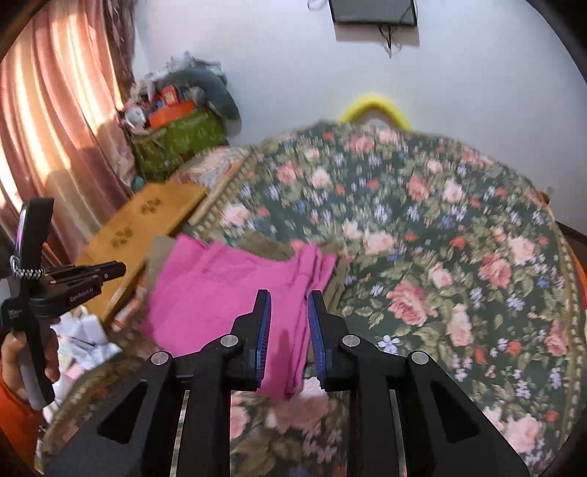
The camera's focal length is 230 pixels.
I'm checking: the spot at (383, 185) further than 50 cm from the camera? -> no
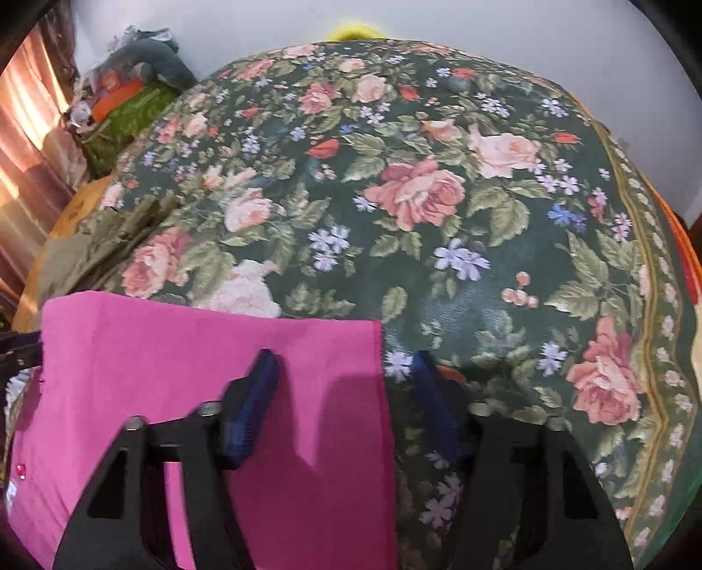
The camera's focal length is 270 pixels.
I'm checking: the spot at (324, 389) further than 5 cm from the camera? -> yes
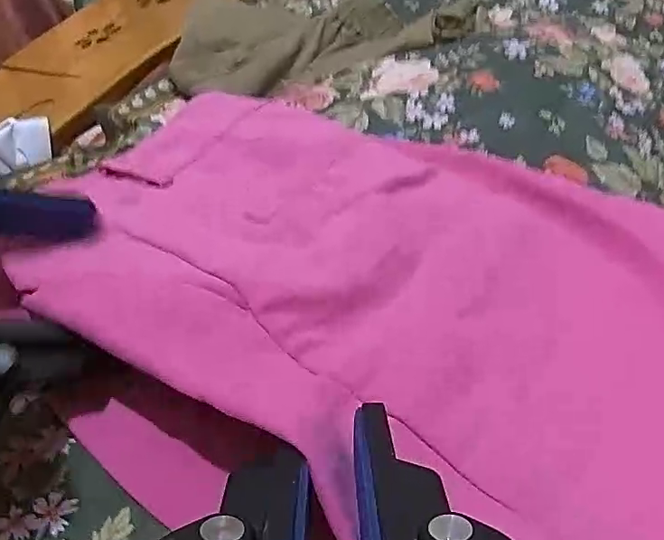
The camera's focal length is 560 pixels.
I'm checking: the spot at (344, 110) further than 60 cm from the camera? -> no
